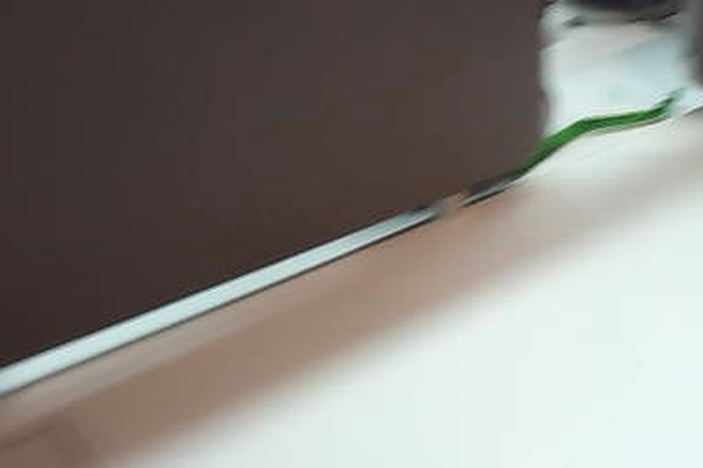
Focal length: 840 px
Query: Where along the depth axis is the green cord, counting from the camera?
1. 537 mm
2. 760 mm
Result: 2. 760 mm
